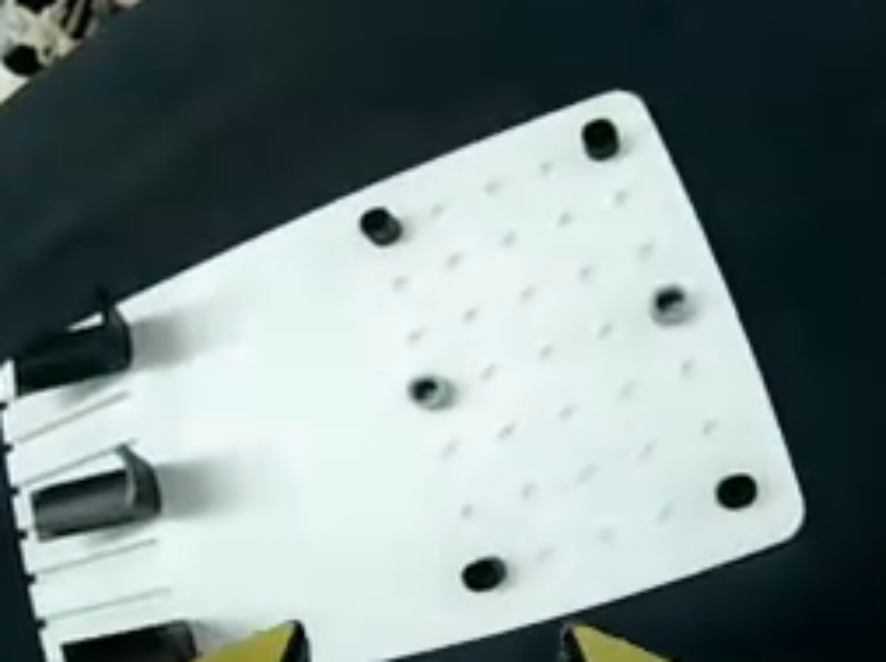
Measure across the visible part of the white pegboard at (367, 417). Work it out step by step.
True size ≈ 15.8 cm
Edge pixels: (294, 220), (450, 641)
Size in the image = √((450 - 294)² + (641 - 220)²) = 449 px
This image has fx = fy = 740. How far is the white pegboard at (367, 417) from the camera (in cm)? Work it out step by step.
Distance = focal length · true size / size in the image = 740 · 15.8 / 449 = 26.0 cm
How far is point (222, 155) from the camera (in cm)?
29.4
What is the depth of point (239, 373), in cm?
26.3
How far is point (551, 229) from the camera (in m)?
0.239
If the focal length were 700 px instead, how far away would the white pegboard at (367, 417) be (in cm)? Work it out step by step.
Distance = focal length · true size / size in the image = 700 · 15.8 / 449 = 24.6 cm
